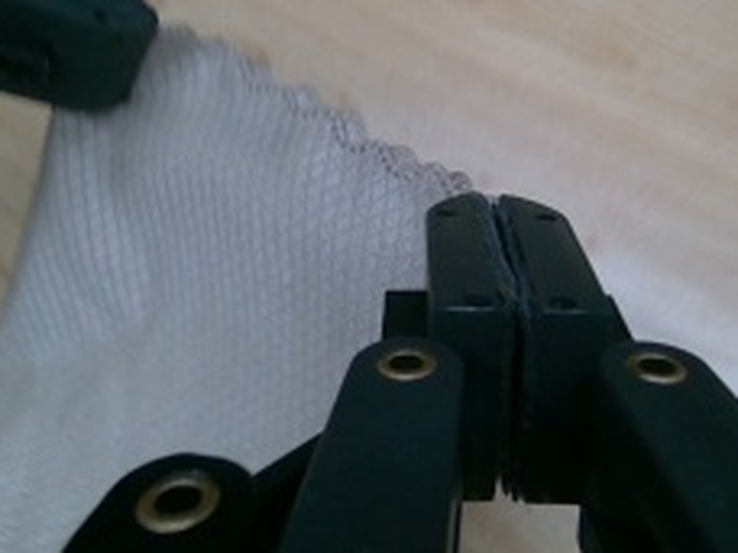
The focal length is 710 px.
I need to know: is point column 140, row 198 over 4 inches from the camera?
Yes.
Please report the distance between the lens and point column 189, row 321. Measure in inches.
Estimated at 6.3 inches.
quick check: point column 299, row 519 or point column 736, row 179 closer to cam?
Point column 299, row 519 sits closer.
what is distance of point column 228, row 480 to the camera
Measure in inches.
Around 2.5 inches.
